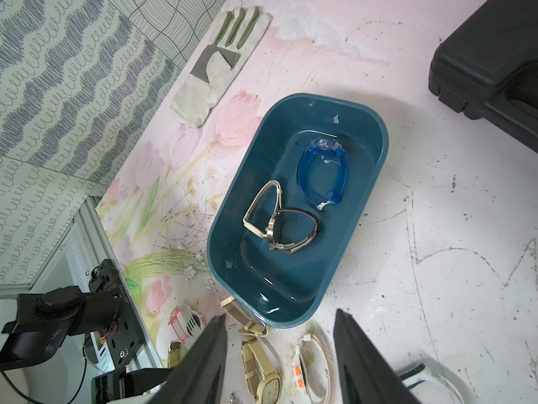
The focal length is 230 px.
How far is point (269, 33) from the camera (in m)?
0.436
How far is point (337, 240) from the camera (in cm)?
28.6
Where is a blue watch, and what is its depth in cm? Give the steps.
Position in the image: (325, 146)
Edge pixels: (297, 169), (346, 177)
Apparent size = sqrt((346 - 297)**2 + (177 - 169)**2) = 50 px
Real size ~ 6.8 cm
Depth = focal length * real size / apparent size = 230 * 6.8 / 50 = 31.3 cm
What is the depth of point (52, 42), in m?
0.414
